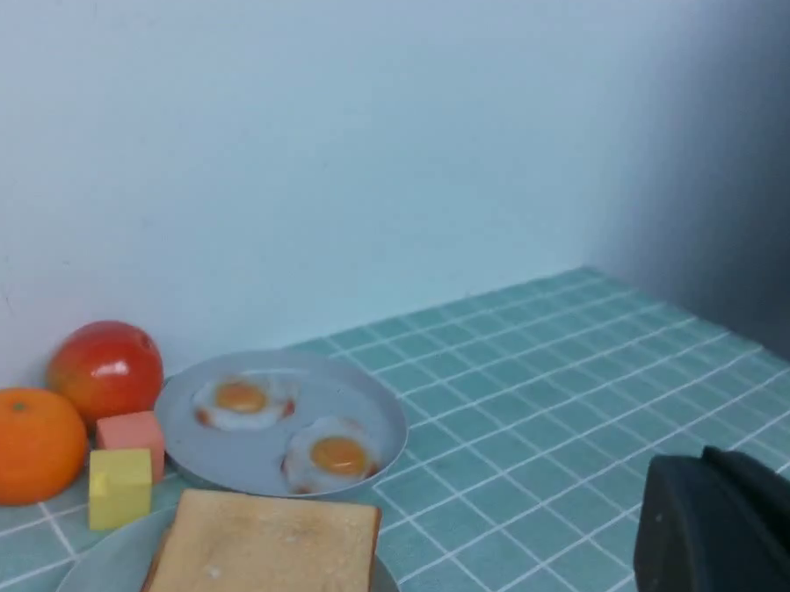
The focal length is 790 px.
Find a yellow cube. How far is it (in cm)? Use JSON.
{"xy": [118, 465], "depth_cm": 49.8}
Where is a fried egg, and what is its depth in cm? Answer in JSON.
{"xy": [329, 461], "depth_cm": 57.2}
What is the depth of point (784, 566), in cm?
8.8
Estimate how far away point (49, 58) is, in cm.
48.8
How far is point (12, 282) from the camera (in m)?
0.539
